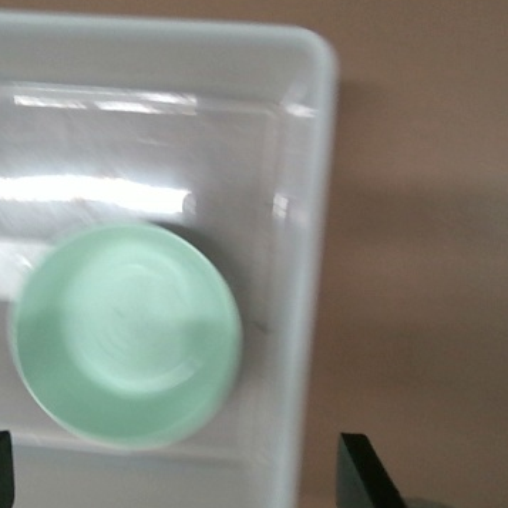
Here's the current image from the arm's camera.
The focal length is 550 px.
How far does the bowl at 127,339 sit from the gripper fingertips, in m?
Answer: 0.167 meters.
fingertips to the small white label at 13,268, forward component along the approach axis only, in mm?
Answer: 166 millimeters.
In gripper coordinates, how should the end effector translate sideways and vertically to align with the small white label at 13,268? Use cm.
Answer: Left: 10.6 centimeters, up: 4.2 centimeters.
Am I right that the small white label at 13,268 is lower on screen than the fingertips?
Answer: No.
